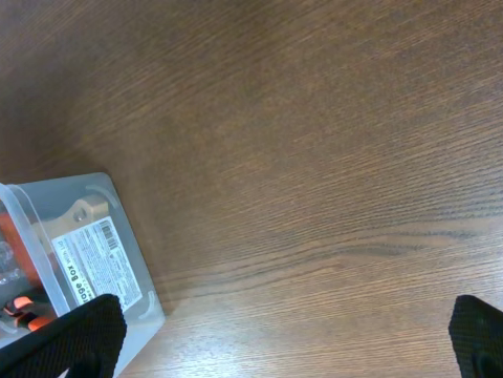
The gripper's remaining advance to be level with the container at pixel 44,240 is 132 millimeters.
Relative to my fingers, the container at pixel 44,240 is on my left.
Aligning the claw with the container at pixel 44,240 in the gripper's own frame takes 174 millimeters left and 65 millimeters down.
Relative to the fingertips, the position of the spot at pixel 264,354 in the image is lower.
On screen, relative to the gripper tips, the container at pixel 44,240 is higher.
